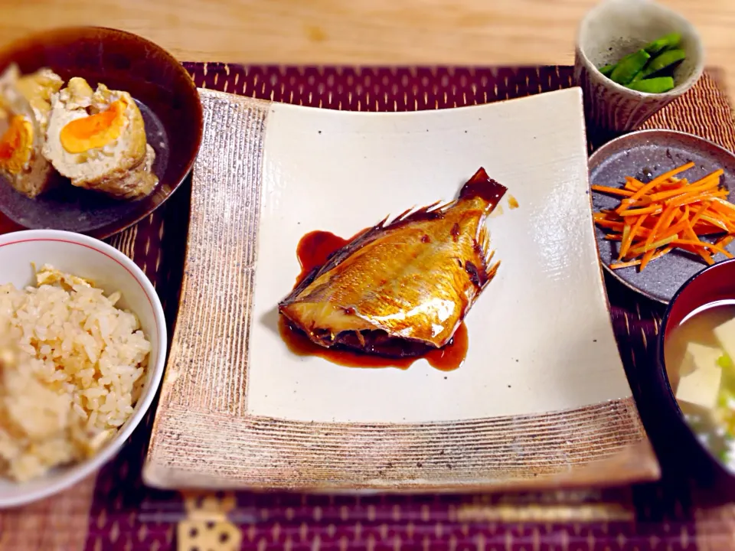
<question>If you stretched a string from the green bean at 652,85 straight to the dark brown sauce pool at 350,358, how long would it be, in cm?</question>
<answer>About 24.6 cm.</answer>
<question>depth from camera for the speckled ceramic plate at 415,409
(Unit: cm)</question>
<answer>About 38.7 cm.</answer>
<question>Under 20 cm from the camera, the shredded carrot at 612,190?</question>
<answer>No.</answer>
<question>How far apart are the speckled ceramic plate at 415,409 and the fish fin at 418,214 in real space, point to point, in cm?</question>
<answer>About 11.7 cm.</answer>
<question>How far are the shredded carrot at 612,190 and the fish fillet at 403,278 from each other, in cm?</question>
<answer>About 14.8 cm.</answer>
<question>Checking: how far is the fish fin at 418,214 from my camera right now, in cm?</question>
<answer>About 43.5 cm.</answer>
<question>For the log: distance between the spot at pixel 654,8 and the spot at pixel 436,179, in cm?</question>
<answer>About 16.5 cm.</answer>
